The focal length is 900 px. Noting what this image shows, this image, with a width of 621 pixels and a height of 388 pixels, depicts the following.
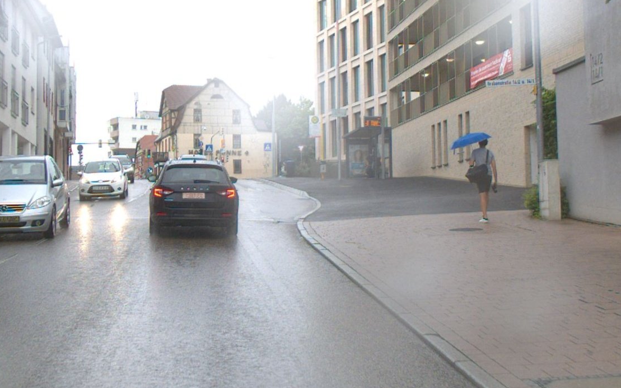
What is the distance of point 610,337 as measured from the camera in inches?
300

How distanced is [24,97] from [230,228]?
29589 mm

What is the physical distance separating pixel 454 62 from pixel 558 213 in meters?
31.2

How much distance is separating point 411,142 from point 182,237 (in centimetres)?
3670

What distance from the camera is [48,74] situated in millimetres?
52552

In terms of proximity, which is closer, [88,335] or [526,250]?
[88,335]

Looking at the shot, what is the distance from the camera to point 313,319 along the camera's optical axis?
29.3 ft

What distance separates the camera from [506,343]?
24.7ft

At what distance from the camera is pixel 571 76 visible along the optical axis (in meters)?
19.7

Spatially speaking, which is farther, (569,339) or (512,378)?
(569,339)

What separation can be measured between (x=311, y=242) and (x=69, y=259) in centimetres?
485

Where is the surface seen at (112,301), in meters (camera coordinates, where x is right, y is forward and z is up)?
(-2.13, 9.63, -1.10)

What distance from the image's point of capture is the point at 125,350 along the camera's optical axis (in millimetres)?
7142

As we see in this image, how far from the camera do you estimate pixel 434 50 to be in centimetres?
4769

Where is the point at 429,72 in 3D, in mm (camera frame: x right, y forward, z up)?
(6833, 52646, 6683)

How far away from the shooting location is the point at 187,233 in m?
18.1

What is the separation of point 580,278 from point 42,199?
10974 millimetres

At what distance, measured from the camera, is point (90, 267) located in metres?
12.5

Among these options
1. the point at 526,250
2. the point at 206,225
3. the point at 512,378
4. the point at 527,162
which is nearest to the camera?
the point at 512,378

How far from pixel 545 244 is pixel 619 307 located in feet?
19.6

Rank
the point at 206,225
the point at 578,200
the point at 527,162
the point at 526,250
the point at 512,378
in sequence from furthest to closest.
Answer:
1. the point at 527,162
2. the point at 578,200
3. the point at 206,225
4. the point at 526,250
5. the point at 512,378

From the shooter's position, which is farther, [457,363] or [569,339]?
[569,339]

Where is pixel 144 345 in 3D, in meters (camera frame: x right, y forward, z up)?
(-1.34, 7.26, -1.17)
